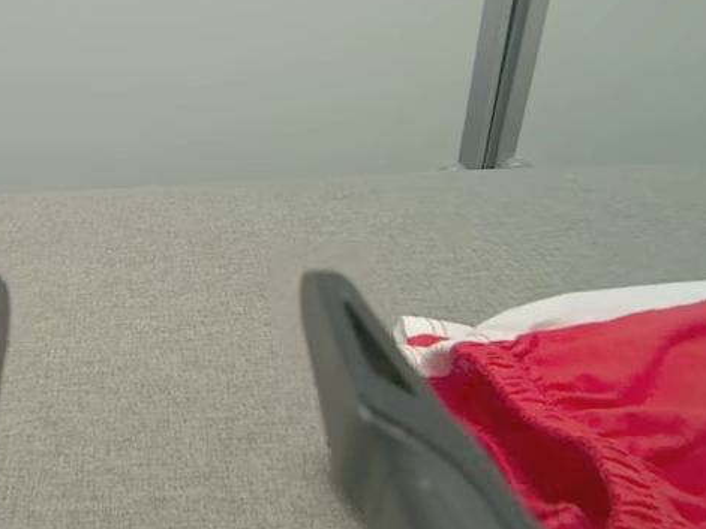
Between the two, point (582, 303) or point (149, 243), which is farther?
point (149, 243)

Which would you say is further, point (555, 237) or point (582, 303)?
point (555, 237)

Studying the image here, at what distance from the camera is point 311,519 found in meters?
0.258

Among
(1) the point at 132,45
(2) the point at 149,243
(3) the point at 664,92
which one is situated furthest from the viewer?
(3) the point at 664,92

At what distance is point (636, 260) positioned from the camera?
0.427 m

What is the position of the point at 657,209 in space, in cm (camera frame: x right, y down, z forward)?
(17.9, -3.4, 49.2)

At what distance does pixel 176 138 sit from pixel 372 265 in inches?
17.12

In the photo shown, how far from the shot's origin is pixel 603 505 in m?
0.215

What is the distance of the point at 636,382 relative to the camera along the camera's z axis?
0.875ft

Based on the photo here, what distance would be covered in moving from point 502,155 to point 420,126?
0.344 ft

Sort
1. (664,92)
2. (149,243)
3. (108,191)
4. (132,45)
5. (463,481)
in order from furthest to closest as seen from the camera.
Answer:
(664,92), (132,45), (108,191), (149,243), (463,481)

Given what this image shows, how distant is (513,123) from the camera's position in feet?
2.817

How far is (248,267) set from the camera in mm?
394

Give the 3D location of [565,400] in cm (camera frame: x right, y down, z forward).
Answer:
(6.6, 4.3, 25.6)

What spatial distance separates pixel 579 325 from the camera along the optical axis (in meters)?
0.294

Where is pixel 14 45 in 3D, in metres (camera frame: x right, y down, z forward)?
(-0.332, -0.220, 0.670)

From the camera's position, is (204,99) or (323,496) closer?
(323,496)

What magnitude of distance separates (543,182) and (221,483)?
32.8 cm

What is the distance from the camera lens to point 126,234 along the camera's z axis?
41.9cm

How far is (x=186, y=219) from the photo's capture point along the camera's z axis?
441 mm

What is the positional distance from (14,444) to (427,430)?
23.8 cm

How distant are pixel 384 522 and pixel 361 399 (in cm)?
1.3

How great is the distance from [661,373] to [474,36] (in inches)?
22.97
